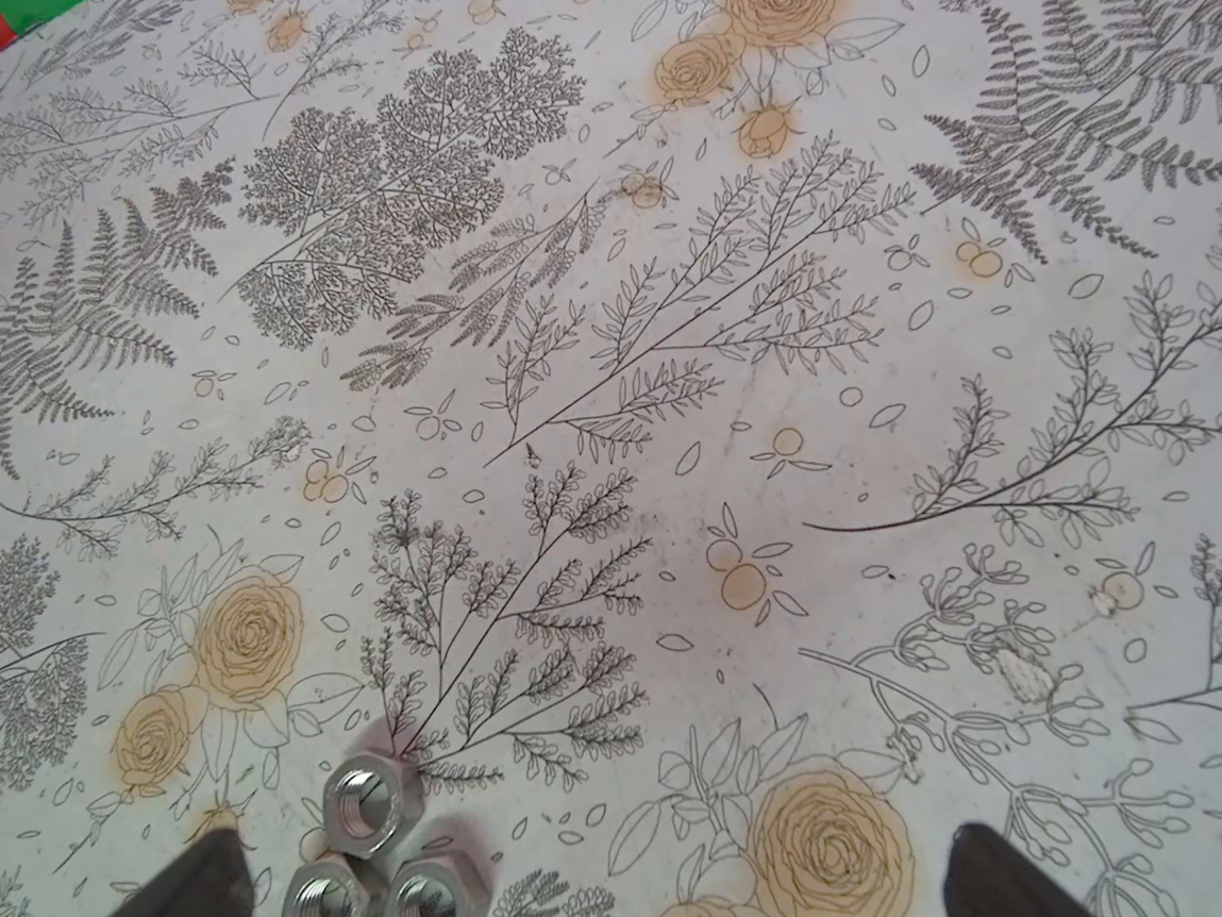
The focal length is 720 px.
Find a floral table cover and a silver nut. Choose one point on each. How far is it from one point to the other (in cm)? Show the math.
Floral table cover: at (727, 339), depth ≈ 22.9 cm
Silver nut: at (436, 907), depth ≈ 19.1 cm
Gap across the image ≈ 17.1 cm
Depth gap = 22.9 - 19.1 = 3.8 cm
Total distance = √(gap across the image² + depth gap²) = √(17.1² + 3.8²) = 17.5 cm
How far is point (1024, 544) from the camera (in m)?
0.191
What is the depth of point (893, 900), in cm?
17.4
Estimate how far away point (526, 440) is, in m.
0.234
